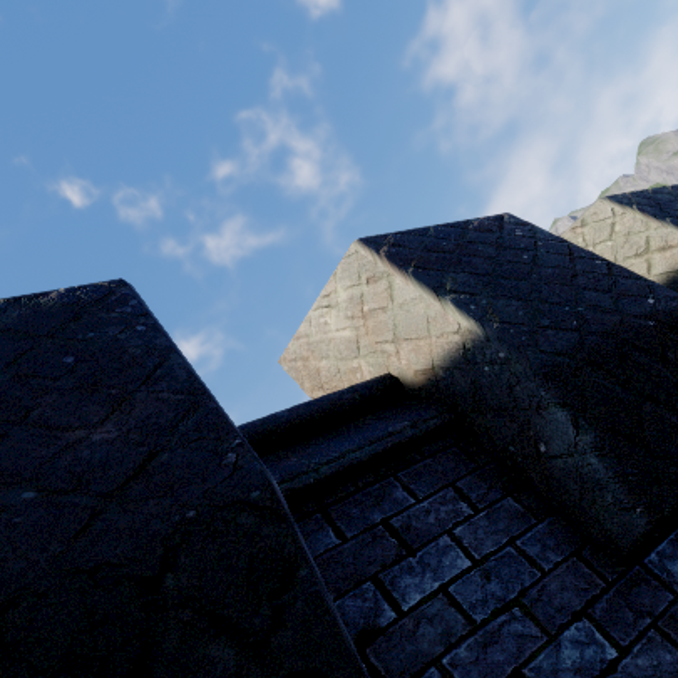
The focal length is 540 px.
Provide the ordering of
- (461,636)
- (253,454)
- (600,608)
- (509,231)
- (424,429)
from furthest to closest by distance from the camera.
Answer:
(509,231) → (424,429) → (600,608) → (461,636) → (253,454)

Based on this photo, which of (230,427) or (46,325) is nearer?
(230,427)

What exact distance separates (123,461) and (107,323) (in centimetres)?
65

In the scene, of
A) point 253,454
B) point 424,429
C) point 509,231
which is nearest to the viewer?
point 253,454

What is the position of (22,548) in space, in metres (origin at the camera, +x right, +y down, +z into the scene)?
(-0.70, 0.46, 1.16)

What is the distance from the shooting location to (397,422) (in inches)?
95.5

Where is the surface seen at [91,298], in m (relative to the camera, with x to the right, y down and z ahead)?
(-0.95, -0.16, 1.98)

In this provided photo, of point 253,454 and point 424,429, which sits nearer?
point 253,454

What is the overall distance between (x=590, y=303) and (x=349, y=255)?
121 cm

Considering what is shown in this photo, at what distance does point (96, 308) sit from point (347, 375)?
1597 mm

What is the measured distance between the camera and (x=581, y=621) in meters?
1.89

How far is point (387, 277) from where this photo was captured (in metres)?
2.70

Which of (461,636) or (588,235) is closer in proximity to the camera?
(461,636)

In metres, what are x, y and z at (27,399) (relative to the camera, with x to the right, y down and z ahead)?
(-0.91, 0.17, 1.51)

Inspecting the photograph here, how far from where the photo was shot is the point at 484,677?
5.51 feet

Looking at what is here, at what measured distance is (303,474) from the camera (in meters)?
2.05

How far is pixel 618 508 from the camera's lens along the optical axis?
2.03 m

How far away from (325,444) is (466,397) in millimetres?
676

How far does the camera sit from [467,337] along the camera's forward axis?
238cm

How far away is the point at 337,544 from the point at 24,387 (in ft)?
3.83

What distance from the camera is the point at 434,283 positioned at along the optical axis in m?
2.57

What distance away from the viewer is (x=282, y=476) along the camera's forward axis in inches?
79.9

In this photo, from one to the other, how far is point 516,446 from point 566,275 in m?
1.08
